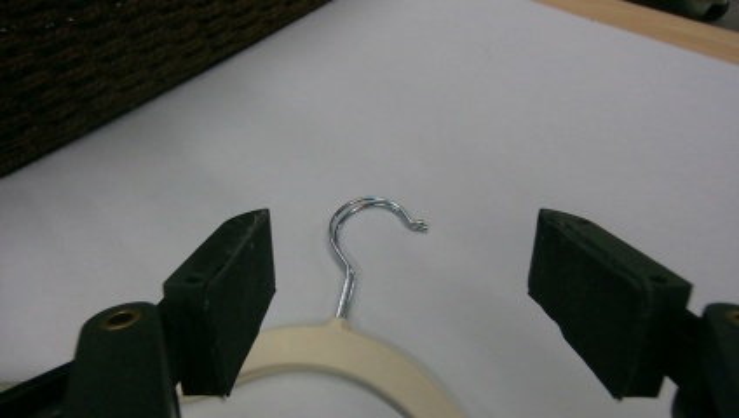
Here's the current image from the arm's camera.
What's farther from the viewpoint: point x=377, y=319 or point x=387, y=91?
Answer: Point x=387, y=91.
What's the z-distance of point x=447, y=319 from the camera? Roughly is fine. Don't use digits.
Answer: One hundred eighty-nine millimetres.
For the log: distance between point x=706, y=54 and point x=387, y=91? Roughly is fine. Don't use digits.
Answer: Two hundred eighty-six millimetres.
How far is point x=420, y=68 from where the picture was taken? Roughly is fine. Don't use digits.
Answer: Three hundred nine millimetres.
Is it the case that point x=431, y=397 lies farther from the camera than point x=706, y=54?
Answer: No.
Where along the depth axis is point x=551, y=51, counting from the camera? Roughly is fine. Don't use digits.
Answer: Three hundred fifteen millimetres.
Measure the straight-line distance from point x=420, y=68 to point x=447, y=319. Roughly is fine. Don't use digits.
Answer: Two hundred eight millimetres.
Now find how far point x=431, y=397 is from point x=551, y=51. Roughly is fine. Don't use digits.
Answer: Two hundred ninety millimetres.
